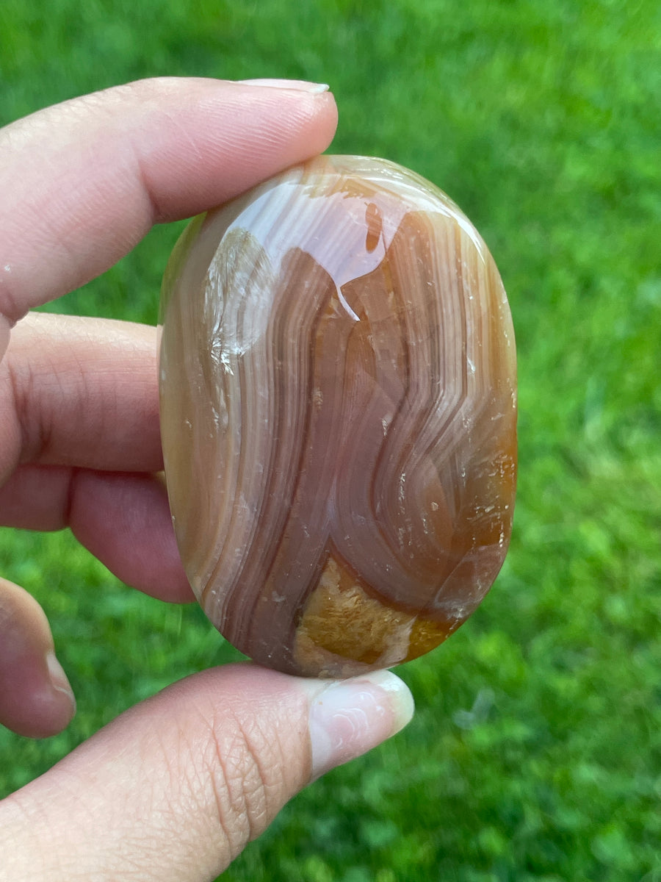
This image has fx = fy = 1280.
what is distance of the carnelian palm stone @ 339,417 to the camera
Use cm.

The camera is separated from the carnelian palm stone @ 339,417 by 15.7 centimetres.

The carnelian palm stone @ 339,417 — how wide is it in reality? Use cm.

The real width of the carnelian palm stone @ 339,417 is roughly 4.4 centimetres.

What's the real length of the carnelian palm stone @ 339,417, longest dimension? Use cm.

The true length of the carnelian palm stone @ 339,417, not its pixel size, is 6.5 centimetres.

